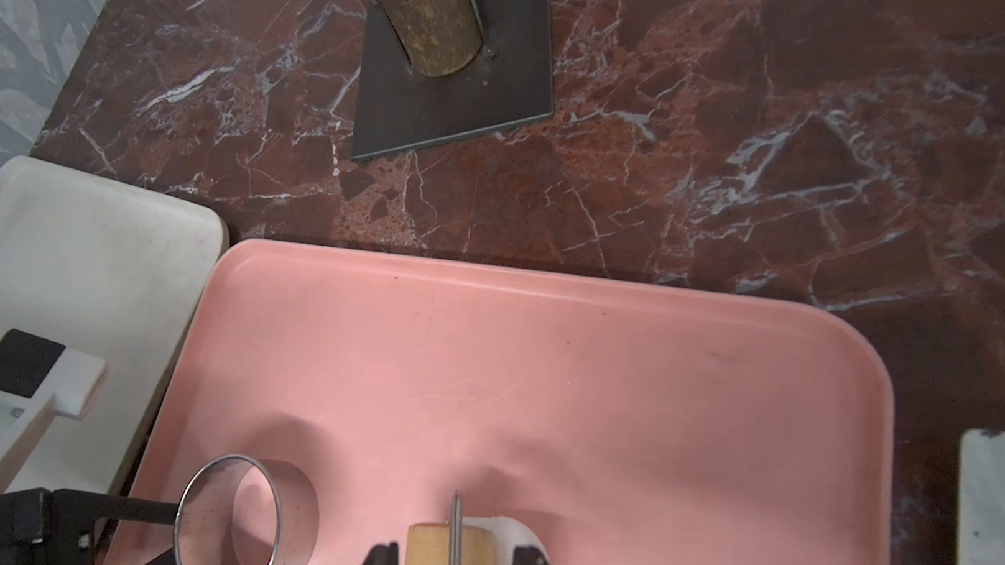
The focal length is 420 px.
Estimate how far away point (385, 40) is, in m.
0.322
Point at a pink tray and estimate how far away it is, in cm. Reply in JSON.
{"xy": [675, 424], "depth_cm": 19.3}
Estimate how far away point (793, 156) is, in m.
0.209
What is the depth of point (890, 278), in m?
0.183
